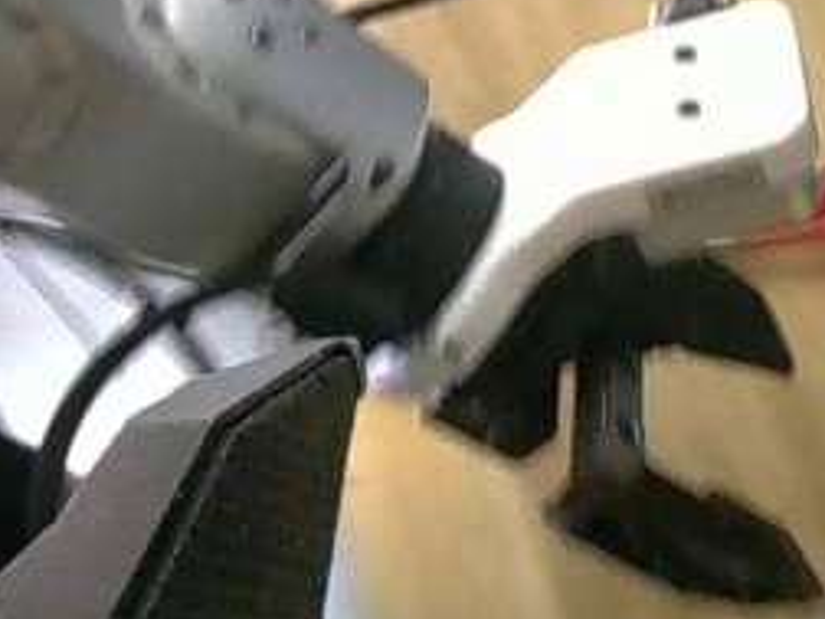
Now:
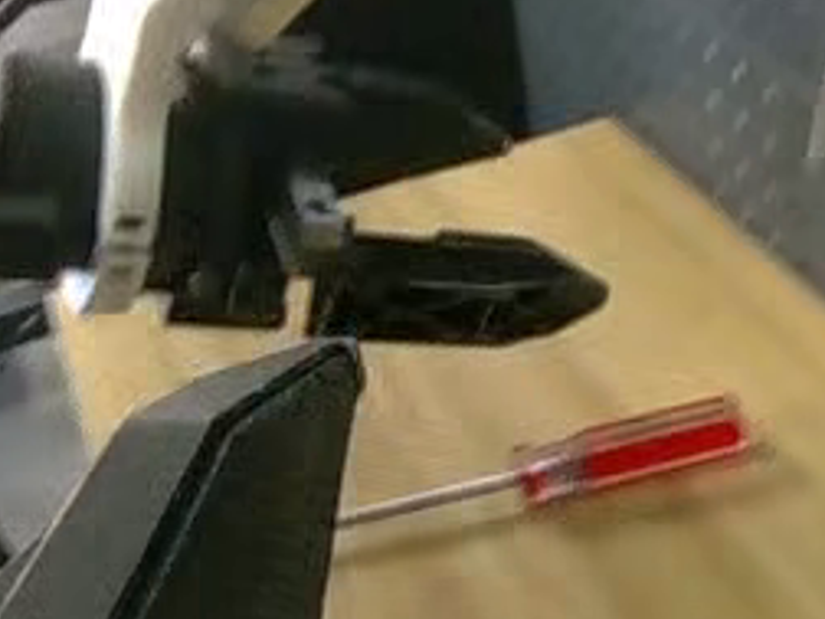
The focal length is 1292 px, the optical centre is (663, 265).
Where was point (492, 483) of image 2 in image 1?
hidden
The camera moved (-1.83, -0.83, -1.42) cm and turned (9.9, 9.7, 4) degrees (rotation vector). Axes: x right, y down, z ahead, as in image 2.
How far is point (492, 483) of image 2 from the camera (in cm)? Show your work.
In image 1: hidden, so can't triangulate
Estimated depth ≈ 44.1 cm
